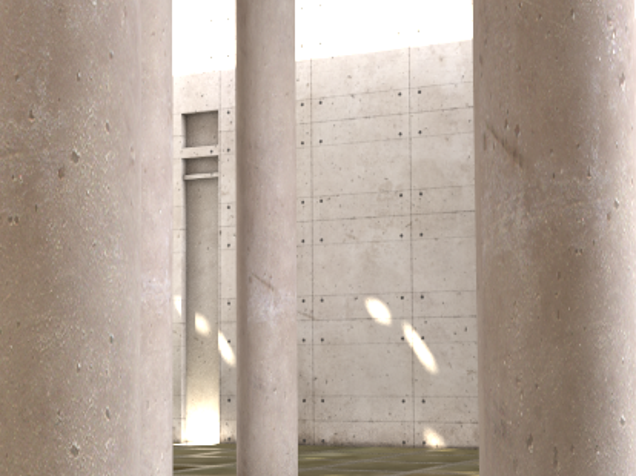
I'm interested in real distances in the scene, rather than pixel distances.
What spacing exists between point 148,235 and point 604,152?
28.5ft

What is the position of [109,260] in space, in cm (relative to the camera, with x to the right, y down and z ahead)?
(-73, 8, 481)

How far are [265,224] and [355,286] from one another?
10.9 metres

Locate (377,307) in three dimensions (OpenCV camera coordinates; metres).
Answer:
(1.23, 1.45, 28.12)

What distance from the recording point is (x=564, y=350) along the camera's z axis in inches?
243

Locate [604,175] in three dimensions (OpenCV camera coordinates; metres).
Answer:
(1.33, -0.29, 6.27)

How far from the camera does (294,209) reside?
17900mm

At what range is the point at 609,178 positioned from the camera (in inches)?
247

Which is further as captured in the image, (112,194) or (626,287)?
(626,287)

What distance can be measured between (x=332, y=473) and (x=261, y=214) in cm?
571

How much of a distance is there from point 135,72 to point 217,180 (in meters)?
25.6

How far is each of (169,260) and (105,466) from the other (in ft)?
32.5

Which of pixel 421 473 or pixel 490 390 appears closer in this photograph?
pixel 490 390

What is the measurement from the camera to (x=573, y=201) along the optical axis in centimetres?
623

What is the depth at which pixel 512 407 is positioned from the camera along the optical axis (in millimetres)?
6254

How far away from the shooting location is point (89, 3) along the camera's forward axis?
15.8ft

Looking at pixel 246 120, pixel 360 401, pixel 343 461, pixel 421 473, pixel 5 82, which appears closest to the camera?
pixel 5 82

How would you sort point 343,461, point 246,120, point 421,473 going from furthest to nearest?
point 343,461, point 421,473, point 246,120

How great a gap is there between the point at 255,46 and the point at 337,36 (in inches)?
450

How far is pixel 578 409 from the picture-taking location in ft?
20.2

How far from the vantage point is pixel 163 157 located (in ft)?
47.9

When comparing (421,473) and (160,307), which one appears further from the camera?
(421,473)

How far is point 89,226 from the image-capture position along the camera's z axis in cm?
476
